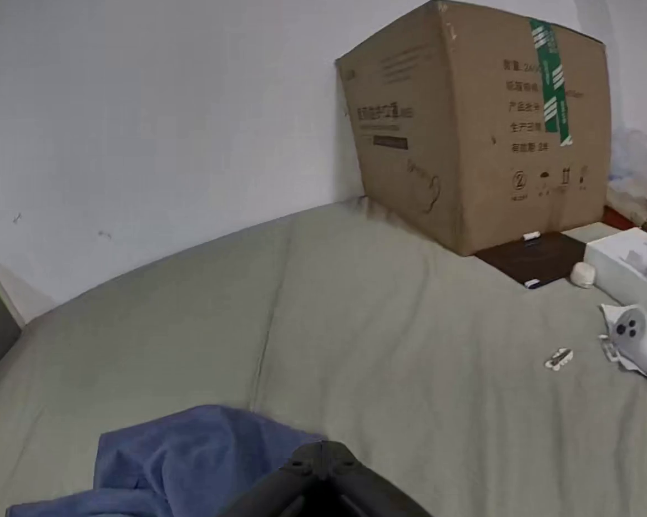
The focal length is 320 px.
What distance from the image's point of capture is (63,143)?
0.80 meters

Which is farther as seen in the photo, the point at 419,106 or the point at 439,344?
the point at 419,106

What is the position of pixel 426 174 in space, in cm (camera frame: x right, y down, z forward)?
(22.4, -19.0, 66.0)

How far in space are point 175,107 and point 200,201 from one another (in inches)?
13.09

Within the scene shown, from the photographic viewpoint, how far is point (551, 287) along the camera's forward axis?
1.468 ft

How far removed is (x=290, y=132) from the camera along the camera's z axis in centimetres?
101.4

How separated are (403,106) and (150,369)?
0.74 meters

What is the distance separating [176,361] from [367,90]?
2.691ft

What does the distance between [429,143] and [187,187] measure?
0.76 m

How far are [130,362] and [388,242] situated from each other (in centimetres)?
60.0

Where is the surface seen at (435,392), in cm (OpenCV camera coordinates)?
(13.0, 14.9, 32.4)

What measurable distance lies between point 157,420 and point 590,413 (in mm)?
546

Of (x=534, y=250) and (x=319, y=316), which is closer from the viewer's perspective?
(x=319, y=316)

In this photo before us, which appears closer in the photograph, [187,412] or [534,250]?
[187,412]

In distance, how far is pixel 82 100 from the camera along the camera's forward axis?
0.77 m

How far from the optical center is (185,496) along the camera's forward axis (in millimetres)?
212

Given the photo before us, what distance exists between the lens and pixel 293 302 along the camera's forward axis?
1.849 ft

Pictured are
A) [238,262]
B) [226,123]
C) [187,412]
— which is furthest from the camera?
[226,123]

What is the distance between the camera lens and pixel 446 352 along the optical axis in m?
0.38

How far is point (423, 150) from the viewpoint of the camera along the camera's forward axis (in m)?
0.64

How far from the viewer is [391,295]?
519 mm

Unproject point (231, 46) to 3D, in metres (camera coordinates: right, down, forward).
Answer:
(-0.283, -0.695, 0.854)

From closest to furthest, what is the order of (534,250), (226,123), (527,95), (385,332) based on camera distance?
(385,332) → (527,95) → (534,250) → (226,123)
